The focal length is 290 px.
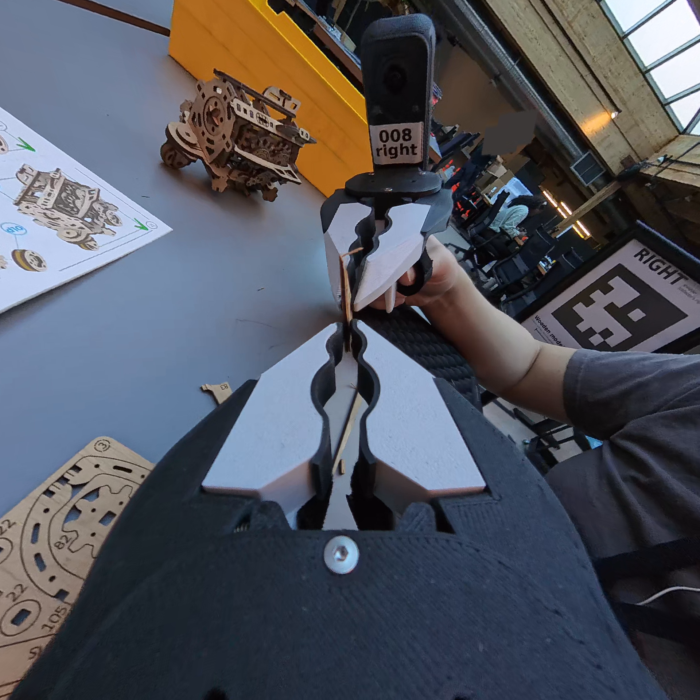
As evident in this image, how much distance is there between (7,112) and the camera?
0.573 ft

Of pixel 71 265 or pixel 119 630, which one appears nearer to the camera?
pixel 119 630

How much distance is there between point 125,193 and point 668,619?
1.524 feet

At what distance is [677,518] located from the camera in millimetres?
231

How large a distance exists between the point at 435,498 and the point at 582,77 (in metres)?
7.783

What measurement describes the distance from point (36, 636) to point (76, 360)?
0.094 meters

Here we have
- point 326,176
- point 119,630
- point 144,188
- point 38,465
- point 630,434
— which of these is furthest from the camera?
point 326,176

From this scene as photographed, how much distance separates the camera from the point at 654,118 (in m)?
4.940

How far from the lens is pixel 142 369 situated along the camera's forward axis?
0.469ft

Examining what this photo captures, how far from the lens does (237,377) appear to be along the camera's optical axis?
17.3cm

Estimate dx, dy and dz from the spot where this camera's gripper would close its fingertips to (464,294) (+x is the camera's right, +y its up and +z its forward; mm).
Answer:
(125, 46, 167)

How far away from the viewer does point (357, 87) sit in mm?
1336

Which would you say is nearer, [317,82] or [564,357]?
[317,82]

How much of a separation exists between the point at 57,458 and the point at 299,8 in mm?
4617

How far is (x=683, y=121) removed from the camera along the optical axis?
4.813 meters

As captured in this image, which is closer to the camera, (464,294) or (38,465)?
(38,465)

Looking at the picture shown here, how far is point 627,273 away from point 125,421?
81.7cm

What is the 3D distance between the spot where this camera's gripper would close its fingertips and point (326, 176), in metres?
0.335

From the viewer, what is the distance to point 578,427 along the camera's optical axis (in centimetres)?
36.1

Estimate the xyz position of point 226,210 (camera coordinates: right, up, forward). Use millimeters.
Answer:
(-107, 122, 256)

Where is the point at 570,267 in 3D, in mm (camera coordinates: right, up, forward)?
(1539, 574, 2051)

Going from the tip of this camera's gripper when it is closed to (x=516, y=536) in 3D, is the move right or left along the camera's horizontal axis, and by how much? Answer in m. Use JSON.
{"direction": "right", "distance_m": 0.032}

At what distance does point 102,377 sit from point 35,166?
5.44 inches

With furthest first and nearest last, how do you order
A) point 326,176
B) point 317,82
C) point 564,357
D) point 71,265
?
point 326,176 > point 564,357 > point 317,82 > point 71,265

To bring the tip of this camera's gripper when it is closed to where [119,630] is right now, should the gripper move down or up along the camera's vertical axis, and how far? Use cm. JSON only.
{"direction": "down", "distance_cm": 5.5}

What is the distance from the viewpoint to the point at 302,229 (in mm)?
323

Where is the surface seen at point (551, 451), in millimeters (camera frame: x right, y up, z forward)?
(1584, -799, 2310)
